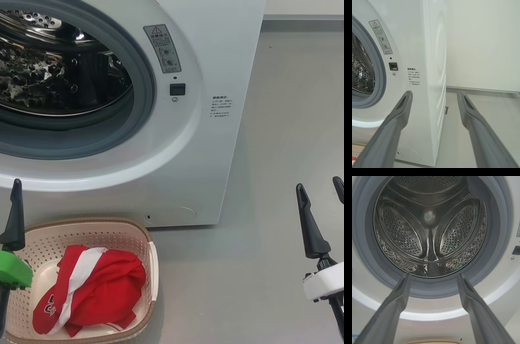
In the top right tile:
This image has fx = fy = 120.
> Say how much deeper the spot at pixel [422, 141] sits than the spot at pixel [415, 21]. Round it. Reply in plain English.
Estimated 16 centimeters.
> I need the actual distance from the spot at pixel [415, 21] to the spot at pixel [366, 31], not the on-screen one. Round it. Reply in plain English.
About 14 centimeters, straight-line.
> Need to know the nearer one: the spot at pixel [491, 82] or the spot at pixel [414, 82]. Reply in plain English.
The spot at pixel [414, 82] is in front.
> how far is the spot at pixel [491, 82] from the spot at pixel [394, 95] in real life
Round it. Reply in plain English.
About 80 centimeters apart.
